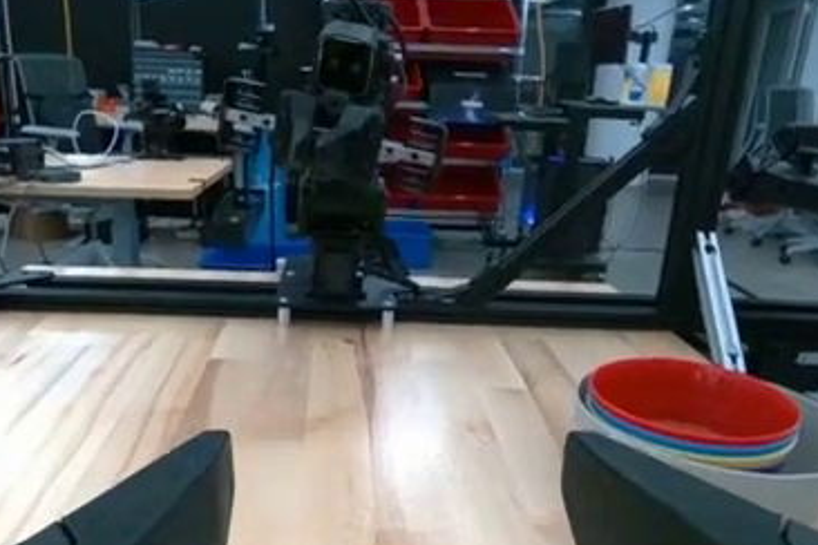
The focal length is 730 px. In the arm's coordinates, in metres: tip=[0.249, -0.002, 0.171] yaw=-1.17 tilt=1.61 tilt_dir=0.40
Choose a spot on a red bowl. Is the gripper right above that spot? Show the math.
Red bowl: pixel (700, 403)
Spot straight below the gripper: below the picture
Offset right in the picture ≈ 0.238 m
Offset up in the picture ≈ 0.348 m
Picture right, in the arm's axes = (cos(yaw), sin(yaw)) = (cos(-1.17), sin(-1.17)) = (0.390, -0.921)
Picture up, in the arm's axes = (-sin(yaw), cos(yaw)) = (0.921, 0.390)
Move = offset right × picture right + offset up × picture up = 0.238 × (0.390, -0.921) + 0.348 × (0.921, 0.390) = (0.413, -0.083) m
Goal = tip + move = (0.249, -0.002) + (0.413, -0.083) = (0.662, -0.085) m
Length of the move = √(0.413² + (-0.083)²) = 0.421 m
Lined up (within 0.02 m)? 0.421 ≥ 0.02, so no
